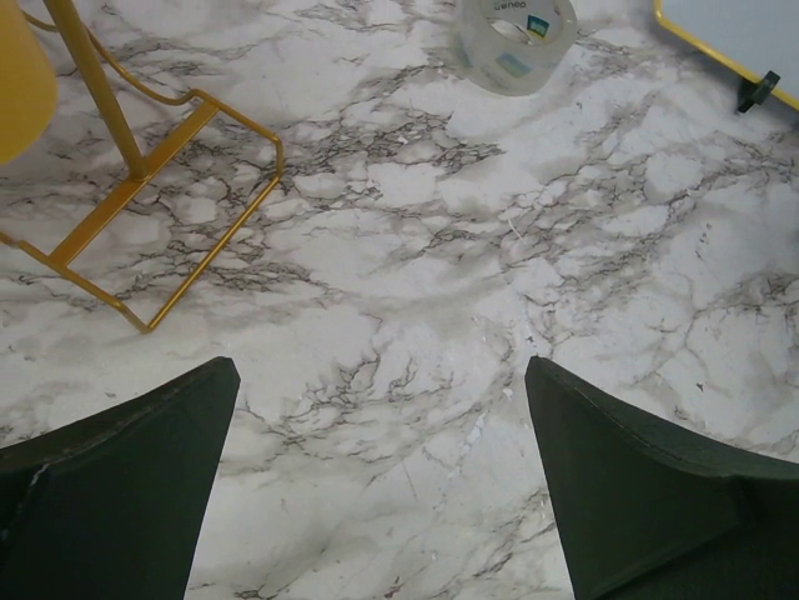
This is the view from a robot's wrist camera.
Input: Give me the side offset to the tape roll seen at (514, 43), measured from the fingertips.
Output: right 10.2 cm
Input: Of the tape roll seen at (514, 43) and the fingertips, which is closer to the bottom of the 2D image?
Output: the fingertips
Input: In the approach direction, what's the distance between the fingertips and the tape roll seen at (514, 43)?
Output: 35.7 cm
